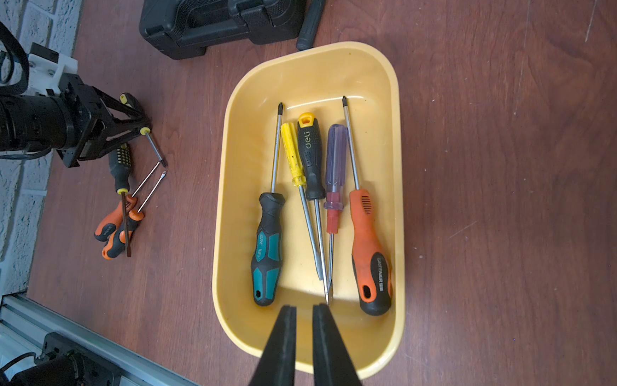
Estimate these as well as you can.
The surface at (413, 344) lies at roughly 0.21 m from the camera.
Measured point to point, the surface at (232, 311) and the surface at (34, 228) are 0.63 m apart.
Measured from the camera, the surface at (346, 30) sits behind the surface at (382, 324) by 0.07 m.
